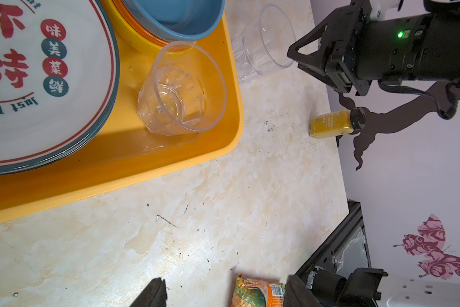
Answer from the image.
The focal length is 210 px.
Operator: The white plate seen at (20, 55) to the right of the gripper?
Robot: nope
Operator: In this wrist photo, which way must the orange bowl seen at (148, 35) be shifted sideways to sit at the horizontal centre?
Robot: right
